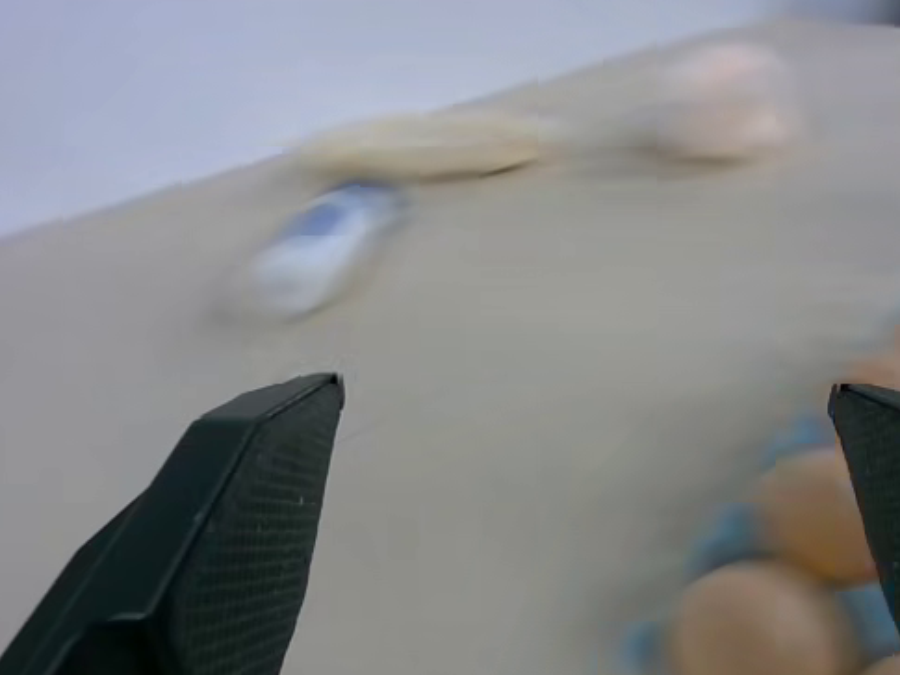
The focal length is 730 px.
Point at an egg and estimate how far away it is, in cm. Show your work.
Pixel: (763, 642)
Edge pixels: (668, 653), (854, 648)
Size in pixels = √((854 - 668)² + (653 - 648)²) = 186 px
Real size ≈ 4.0 cm
Distance from the camera = focal length · real size / size in pixels = 730 · 4.0 / 186 = 15.7 cm
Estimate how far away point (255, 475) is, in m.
0.073
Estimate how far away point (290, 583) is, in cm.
8.3
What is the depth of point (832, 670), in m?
0.151
